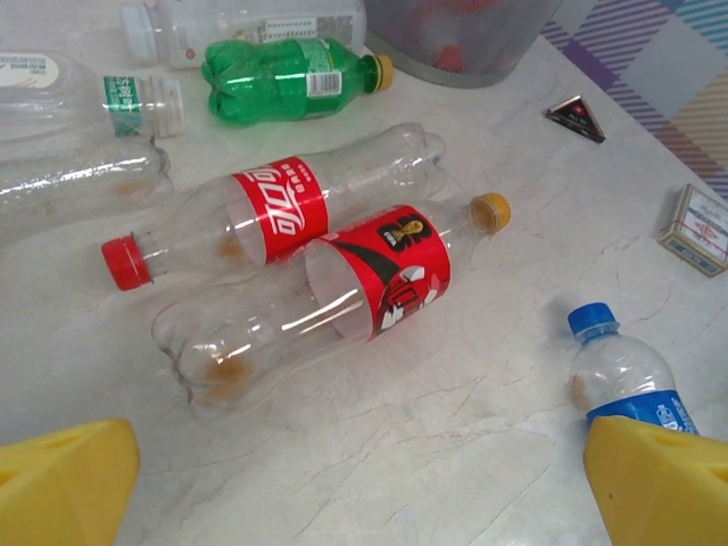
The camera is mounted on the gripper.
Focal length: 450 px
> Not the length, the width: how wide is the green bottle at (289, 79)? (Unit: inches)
roughly 2.3in
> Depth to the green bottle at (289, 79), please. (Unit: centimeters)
roughly 34.0cm
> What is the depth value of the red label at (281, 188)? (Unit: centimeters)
roughly 27.1cm
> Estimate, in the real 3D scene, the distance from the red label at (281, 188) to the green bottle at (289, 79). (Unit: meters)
roughly 0.119m
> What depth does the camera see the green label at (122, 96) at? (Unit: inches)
roughly 11.7in
